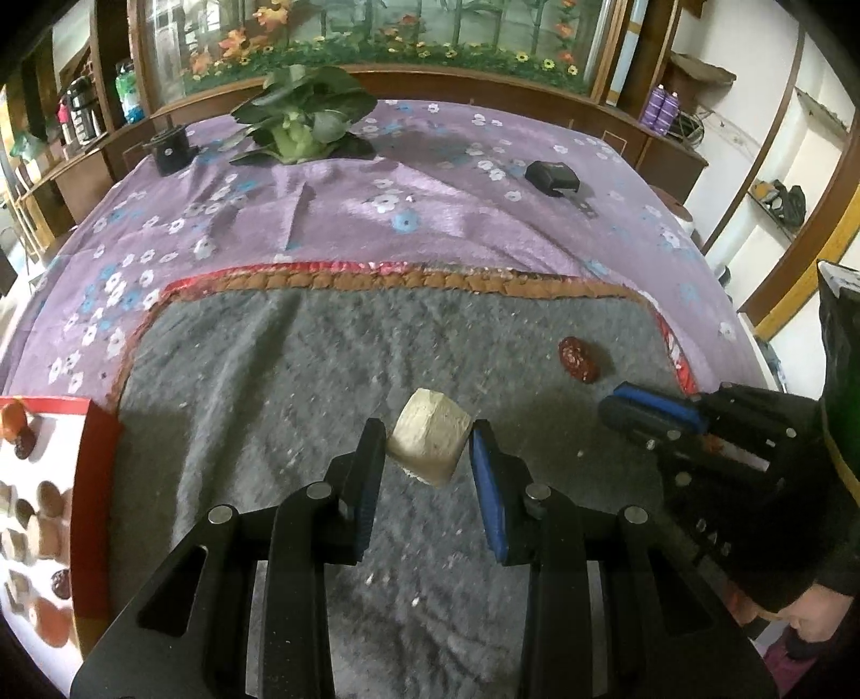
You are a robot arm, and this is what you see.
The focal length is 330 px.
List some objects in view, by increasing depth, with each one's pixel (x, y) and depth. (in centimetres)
1. gray felt mat: [245, 400]; 15.7 cm
2. dried red date: [575, 356]; 18.9 cm
3. green leafy vegetable: [301, 114]; 25.7 cm
4. small black device: [557, 179]; 30.2 cm
5. purple floral tablecloth: [446, 183]; 30.4 cm

